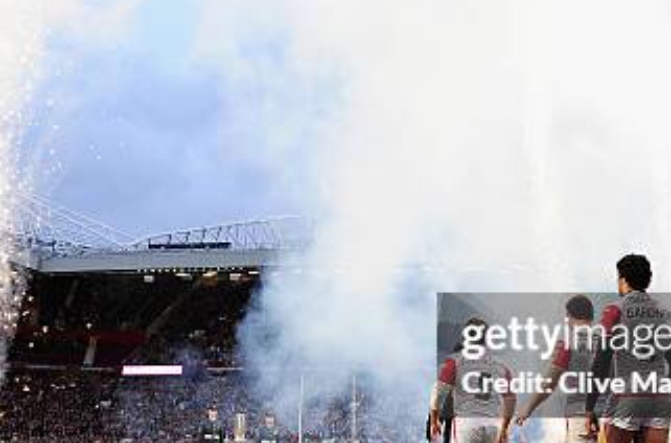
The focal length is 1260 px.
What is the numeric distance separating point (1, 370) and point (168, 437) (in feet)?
37.4

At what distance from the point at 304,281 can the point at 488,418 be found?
4921 cm

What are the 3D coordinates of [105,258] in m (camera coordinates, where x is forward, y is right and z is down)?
(60.58, -11.10, 1.77)

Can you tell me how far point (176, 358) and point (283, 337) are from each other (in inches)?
222

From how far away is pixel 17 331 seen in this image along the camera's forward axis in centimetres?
6922

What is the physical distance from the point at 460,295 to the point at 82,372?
2826 centimetres

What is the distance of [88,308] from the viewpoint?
6864cm

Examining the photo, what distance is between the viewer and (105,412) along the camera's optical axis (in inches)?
2517

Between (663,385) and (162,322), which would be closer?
(663,385)

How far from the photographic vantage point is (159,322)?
67.7 metres

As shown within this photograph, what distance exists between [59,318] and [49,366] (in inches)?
121

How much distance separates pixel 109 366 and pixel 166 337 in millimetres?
3337

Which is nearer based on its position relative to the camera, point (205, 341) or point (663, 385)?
point (663, 385)

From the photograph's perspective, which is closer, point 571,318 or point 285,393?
point 571,318

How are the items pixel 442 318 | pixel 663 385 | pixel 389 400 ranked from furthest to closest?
pixel 389 400 → pixel 442 318 → pixel 663 385

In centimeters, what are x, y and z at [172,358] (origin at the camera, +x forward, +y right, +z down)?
(6527, -848, 712)

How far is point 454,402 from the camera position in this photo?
11843mm

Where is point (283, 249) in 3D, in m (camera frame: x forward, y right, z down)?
(58.42, -2.43, 1.32)

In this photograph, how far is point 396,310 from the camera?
56.3 m

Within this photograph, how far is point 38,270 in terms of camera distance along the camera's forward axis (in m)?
62.6

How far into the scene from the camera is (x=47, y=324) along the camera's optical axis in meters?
67.9

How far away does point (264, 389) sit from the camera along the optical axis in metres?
63.0

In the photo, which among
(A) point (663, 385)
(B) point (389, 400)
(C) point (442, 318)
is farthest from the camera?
(B) point (389, 400)
